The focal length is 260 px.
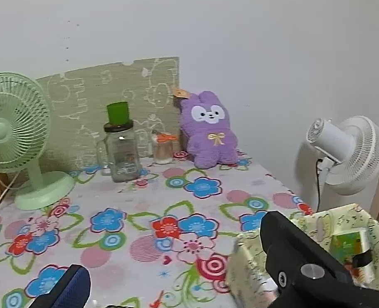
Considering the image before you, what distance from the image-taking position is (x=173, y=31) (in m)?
0.66

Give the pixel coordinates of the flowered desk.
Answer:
[123,228]

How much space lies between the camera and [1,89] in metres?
0.39

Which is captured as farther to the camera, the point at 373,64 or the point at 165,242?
the point at 373,64

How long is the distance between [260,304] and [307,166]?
884 mm

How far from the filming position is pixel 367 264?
9.61 inches

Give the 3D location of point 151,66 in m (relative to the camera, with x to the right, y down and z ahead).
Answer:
(-0.106, -0.247, 0.685)

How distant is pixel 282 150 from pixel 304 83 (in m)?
0.26

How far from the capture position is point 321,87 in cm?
86.1

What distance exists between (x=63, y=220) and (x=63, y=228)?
0.03 meters

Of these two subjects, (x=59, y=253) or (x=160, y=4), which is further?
(x=160, y=4)

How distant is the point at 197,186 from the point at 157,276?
27.1 cm

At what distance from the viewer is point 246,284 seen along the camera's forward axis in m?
0.23

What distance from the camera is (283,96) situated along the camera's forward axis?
2.731ft

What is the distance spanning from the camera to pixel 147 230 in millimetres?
438

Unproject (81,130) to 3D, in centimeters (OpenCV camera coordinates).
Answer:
(-30.8, -7.4, 68.6)

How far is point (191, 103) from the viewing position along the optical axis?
2.302ft

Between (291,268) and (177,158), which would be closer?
(291,268)
